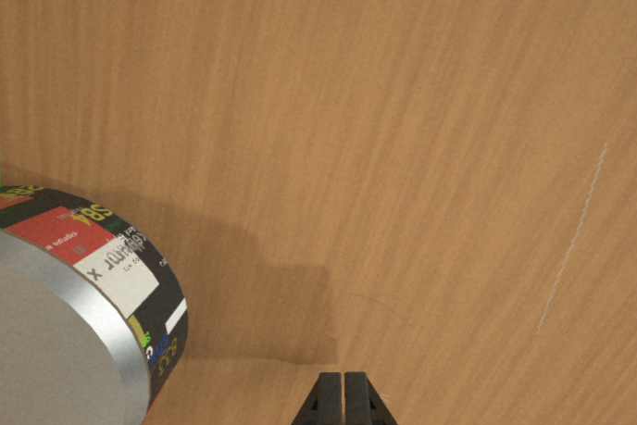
In the gripper's forward direction, the gap from the tips to the spot at pixel (26,93) measures 1.3 centimeters.
The left/right gap between the gripper fingers and the can measures 6.9 centimeters to the left.
With respect to the fingers, the spot at pixel (26,93) is located on the left.
The can sits 7.7 centimeters from the camera.
